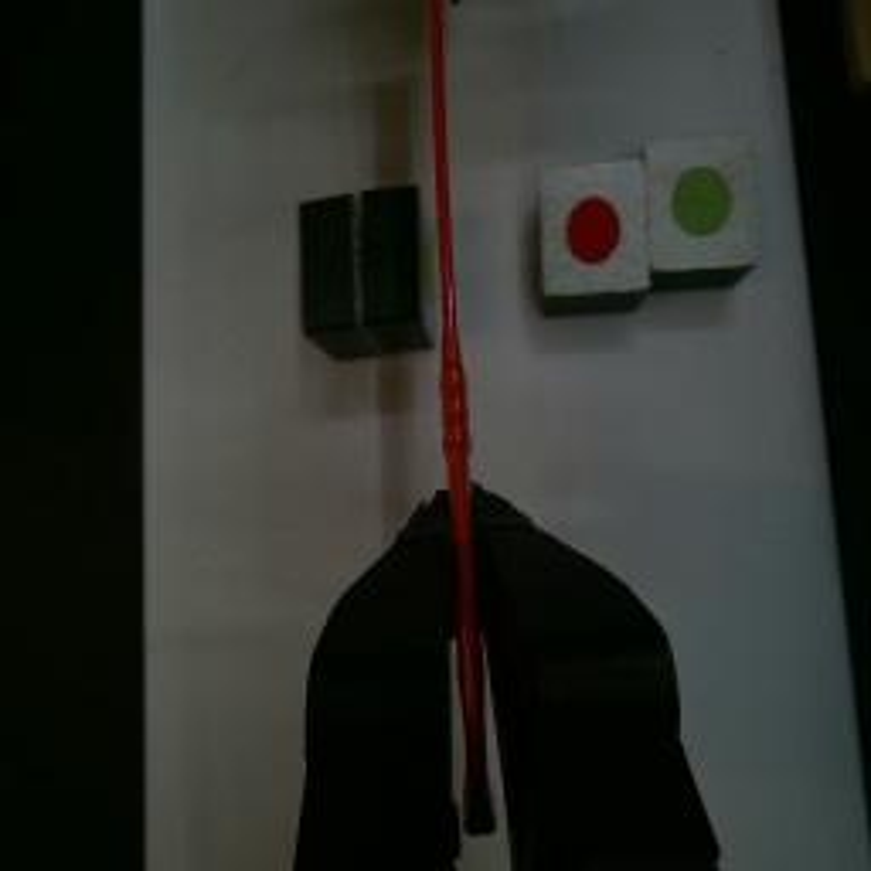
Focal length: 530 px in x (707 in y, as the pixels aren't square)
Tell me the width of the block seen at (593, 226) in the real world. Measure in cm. It measures about 3.7 cm.
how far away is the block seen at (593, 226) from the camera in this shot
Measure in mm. The depth is 195 mm.
